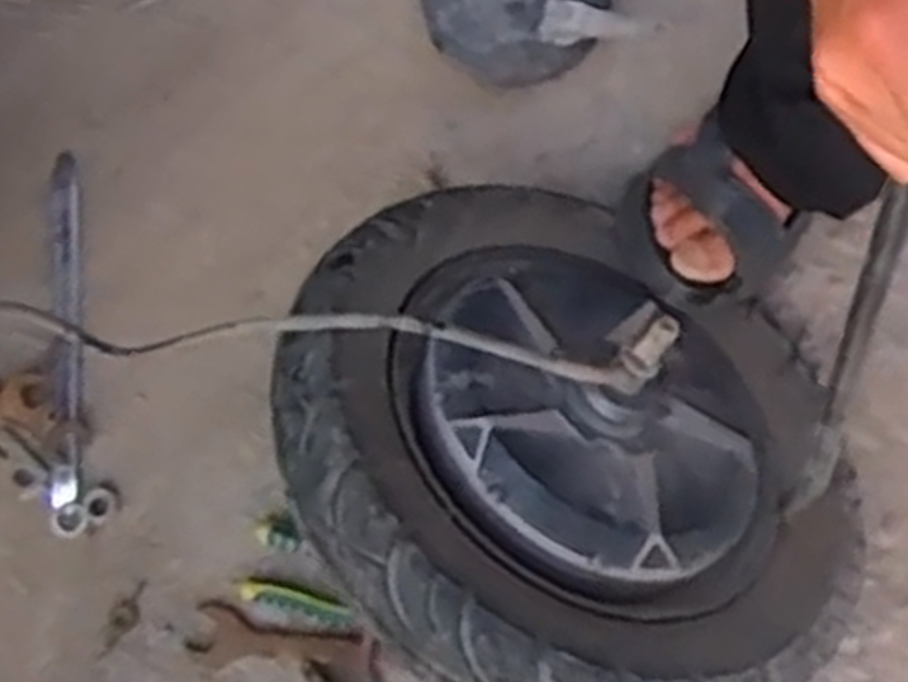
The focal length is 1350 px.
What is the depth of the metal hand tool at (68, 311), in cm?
102.6
